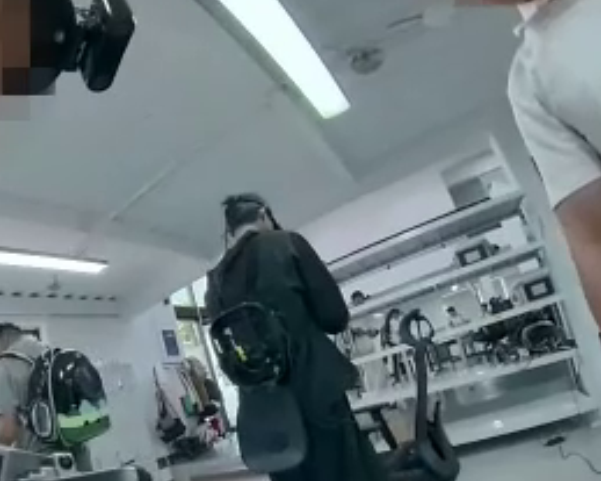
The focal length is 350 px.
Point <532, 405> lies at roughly 2.42m from the camera.
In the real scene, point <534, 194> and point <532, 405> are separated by 1.77m, point to point.
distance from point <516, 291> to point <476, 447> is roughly 1.28m
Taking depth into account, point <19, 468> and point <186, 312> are 5.20m apart.
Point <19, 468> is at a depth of 0.22m.
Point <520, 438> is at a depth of 2.16m.
